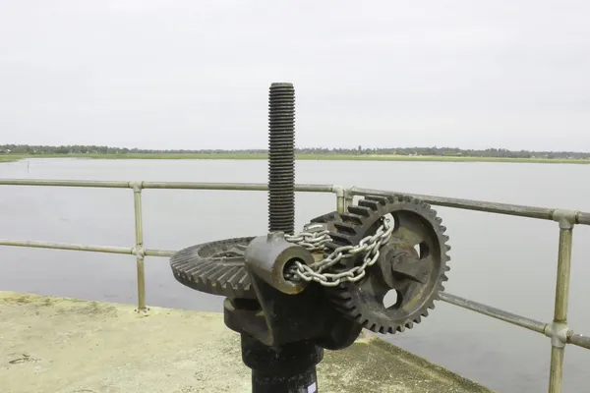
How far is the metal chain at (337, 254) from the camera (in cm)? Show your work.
Endpoints: (287, 241), (393, 224)
Physical span ~ 27.3 cm
Span in the image = sqrt((393 - 287)**2 + (241 - 224)**2) = 107 px
Focal length ~ 520 px
Depth = focal length * physical span / span in the image = 520 * 27.3 / 107 = 132.7 cm
